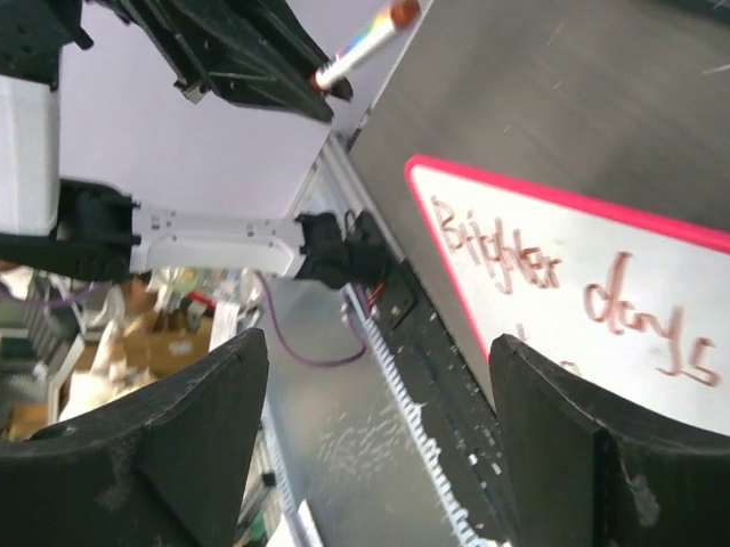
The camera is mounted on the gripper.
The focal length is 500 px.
> distance from camera to the spot at (205, 293) in centimeters?
105.0
> Is the spot at (440, 123) nearer to the point the photo was taken from than the spot at (679, 386)? Reply YES or NO.
NO
> How far does the spot at (621, 311) lie from the point of view of this shot in centimeters?
25.7
> So how far away from us is the spot at (499, 131) in this picture in centimeters?
58.3
> What depth would a depth sensor at the camera report for the spot at (177, 148) in centimeters?
83.2
> From where this photo was taken, how far away is the spot at (600, 180) in centimeters?
46.8
> I'm wondering how far the spot at (600, 180) is from the spot at (621, 311). Report lengths in centimeters.
25.5
